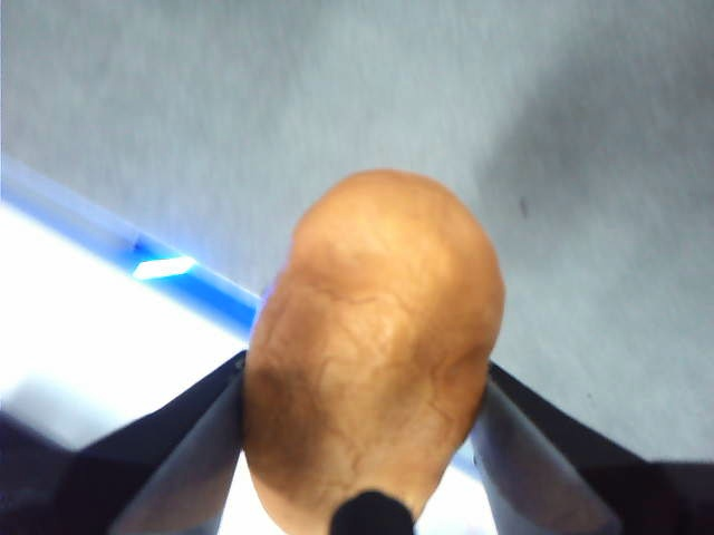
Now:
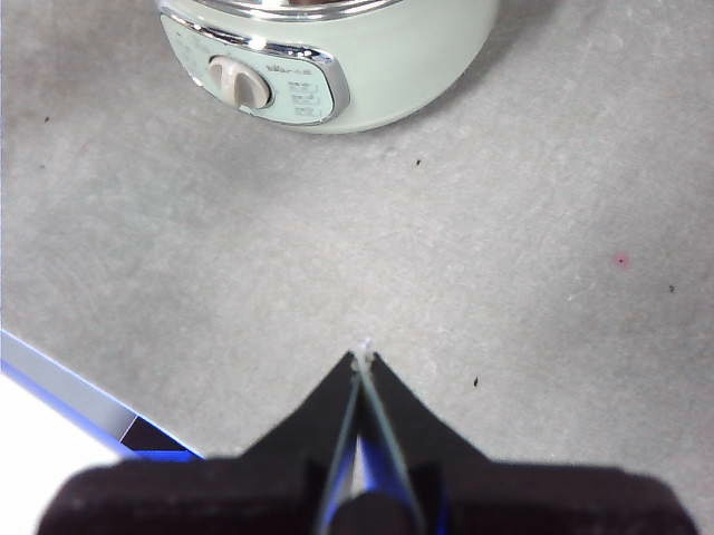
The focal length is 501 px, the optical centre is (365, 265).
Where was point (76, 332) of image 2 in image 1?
[51, 146]
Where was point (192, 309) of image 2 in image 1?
[184, 118]
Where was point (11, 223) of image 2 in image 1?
out of view
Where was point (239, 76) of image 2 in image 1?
out of view
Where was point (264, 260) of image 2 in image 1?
[268, 53]
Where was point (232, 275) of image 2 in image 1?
[228, 74]
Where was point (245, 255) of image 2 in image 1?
[243, 46]
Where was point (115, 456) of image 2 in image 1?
[124, 282]
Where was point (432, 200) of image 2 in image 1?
out of view
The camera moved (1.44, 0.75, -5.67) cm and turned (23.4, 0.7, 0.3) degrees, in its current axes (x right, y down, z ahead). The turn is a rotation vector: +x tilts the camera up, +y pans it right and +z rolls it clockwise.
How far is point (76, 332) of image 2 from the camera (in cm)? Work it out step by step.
In image 1: (51, 146)
Lens distortion: small
Corrected for the turn = (51, 146) rotated by (-23.4, -0.7, -0.3) degrees = (46, 355)
Parallax in x = 46 - 76 = -30 px
Pixels from centre = 46 - 365 = -319 px
Depth = (focal length × move right - pixels from centre × move ahead) / parallax = (501 × 1.44 - (-319) × (-5.67)) / (-30) = (721.44 - 1808.73) / (-30) = -1087.29 / (-30) = 36.2 cm
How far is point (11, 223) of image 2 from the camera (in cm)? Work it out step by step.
In image 1: out of view, so can't triangulate
Estimated depth ≈ 38.8 cm
